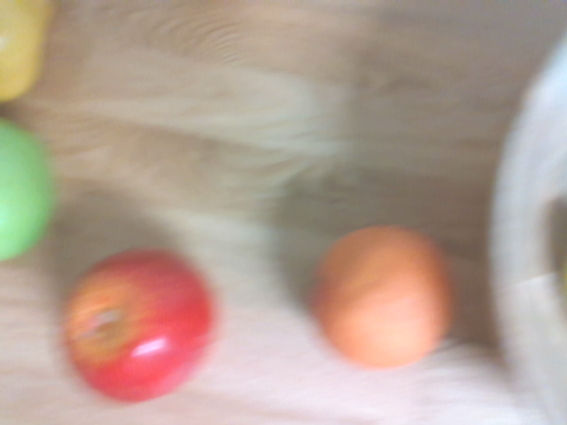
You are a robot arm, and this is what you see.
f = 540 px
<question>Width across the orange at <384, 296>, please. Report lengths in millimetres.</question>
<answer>about 73 millimeters</answer>
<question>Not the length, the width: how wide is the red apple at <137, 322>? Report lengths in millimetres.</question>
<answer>about 72 millimeters</answer>
